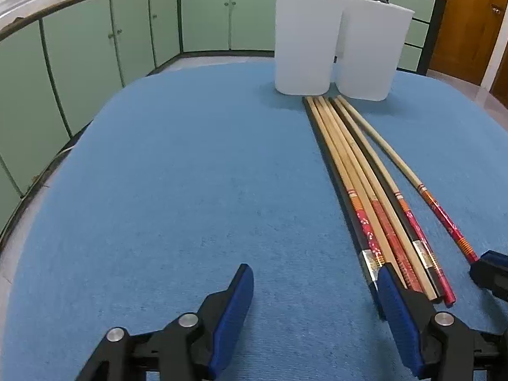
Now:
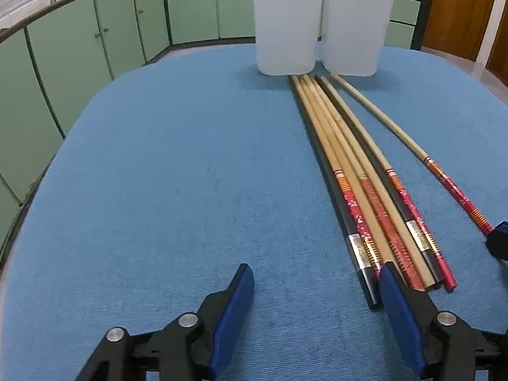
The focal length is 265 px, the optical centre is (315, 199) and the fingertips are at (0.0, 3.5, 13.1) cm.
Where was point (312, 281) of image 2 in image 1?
[328, 291]
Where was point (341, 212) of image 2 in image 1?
[355, 229]
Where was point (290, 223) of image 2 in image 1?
[308, 236]
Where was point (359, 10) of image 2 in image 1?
[376, 37]
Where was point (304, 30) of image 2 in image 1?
[323, 53]
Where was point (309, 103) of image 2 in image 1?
[324, 124]
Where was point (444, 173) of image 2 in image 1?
[435, 201]
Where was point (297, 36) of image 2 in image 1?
[316, 58]
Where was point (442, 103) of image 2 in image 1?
[448, 130]
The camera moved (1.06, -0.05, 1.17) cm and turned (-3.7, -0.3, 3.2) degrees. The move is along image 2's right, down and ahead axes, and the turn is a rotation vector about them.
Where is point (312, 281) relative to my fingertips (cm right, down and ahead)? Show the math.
Same point in image 1: (328, 291)
Lens distortion: small
Without the rotation = (328, 291) rotated by (3.7, 0.3, -3.2) degrees = (334, 271)
Disparity in x = 334 - 312 = 22 px
Pixels from centre = 334 - 315 = 19 px
Depth = (focal length * move right - pixels from centre * move ahead) / disparity = (265 * 1.06 - 19 * 1.17) / 22 = (280.9 - 22.23) / 22 = 258.67 / 22 = 11.8 cm
Right of the camera: about -0.1 cm
Down from the camera: about 3.8 cm
From the fingertips = (right, down, depth) - fingertips = (-0.1, 3.8, 11.8) - (0.0, 3.5, 13.1) = (-0.1, 0.3, -1.3) cm
Would closing now pinch that exact spot? yes
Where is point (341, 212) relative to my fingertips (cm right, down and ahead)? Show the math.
Same point in image 1: (355, 229)
Lens distortion: small
Without the rotation = (355, 229) rotated by (3.7, 0.3, -3.2) degrees = (357, 209)
Disparity in x = 357 - 341 = 16 px
Pixels from centre = 357 - 315 = 42 px
Depth = (focal length * move right - pixels from centre * move ahead) / disparity = (265 * 1.06 - 42 * 1.17) / 16 = (280.9 - 49.14) / 16 = 231.76 / 16 = 14.5 cm
Right of the camera = (x - centre x) * depth / focal length = (341 - 315) * 14.5 / 265 = 1.4 cm
Down from the camera = (y - centre y) * depth / focal length = (212 - 199) * 14.5 / 265 = 0.7 cm
From the fingertips = (right, down, depth) - fingertips = (1.4, 0.7, 14.5) - (0.0, 3.5, 13.1) = (1.4, -2.8, 1.4) cm
Would closing now pinch that exact spot? no
